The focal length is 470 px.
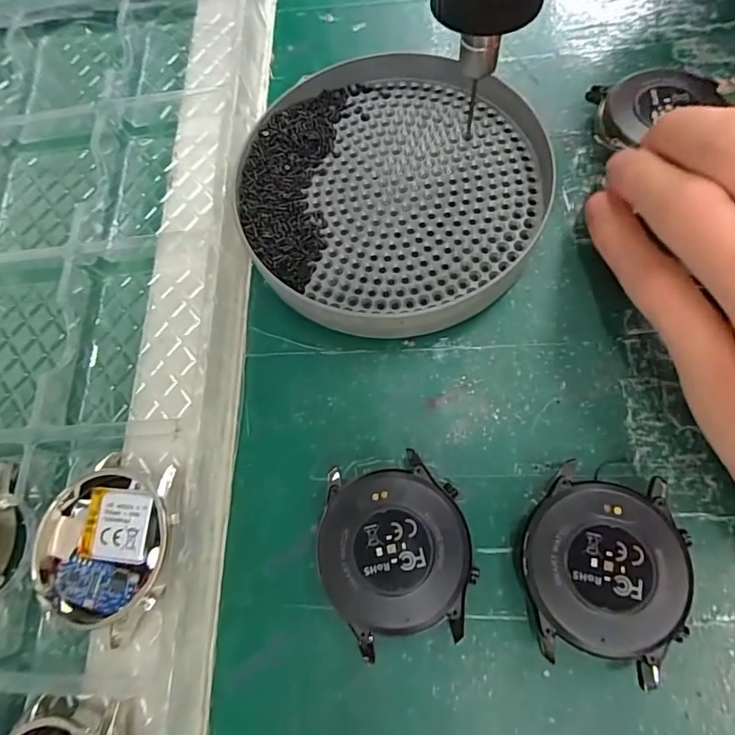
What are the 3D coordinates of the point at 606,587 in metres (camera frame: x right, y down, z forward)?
(0.064, 0.059, 0.125)

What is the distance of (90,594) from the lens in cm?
14.2

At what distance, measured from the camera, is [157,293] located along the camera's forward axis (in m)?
0.182

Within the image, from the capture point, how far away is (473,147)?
0.594 ft

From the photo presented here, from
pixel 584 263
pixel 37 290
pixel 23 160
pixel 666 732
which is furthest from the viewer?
pixel 23 160

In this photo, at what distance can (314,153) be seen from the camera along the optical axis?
18.5 centimetres

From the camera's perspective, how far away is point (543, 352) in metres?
0.160

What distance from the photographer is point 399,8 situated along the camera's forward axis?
22.1 centimetres

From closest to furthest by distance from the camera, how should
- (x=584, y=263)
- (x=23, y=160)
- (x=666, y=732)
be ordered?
1. (x=666, y=732)
2. (x=584, y=263)
3. (x=23, y=160)

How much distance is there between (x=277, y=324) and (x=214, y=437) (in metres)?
0.046

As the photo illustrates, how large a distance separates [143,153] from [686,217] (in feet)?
0.684

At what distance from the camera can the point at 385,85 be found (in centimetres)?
19.5

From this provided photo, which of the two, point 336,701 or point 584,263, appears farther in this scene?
point 584,263

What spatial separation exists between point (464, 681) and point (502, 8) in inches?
7.42

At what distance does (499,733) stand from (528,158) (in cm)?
18.7

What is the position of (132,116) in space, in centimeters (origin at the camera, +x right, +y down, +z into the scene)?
(-10.8, -11.5, 21.3)

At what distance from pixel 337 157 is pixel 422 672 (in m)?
0.181

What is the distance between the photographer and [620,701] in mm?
125

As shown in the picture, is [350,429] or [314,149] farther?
[314,149]

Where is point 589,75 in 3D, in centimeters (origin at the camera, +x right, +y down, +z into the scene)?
(9.3, -12.2, 19.5)

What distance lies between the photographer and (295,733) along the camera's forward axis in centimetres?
13.2

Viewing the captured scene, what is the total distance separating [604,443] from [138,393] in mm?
162

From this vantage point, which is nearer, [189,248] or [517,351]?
[517,351]
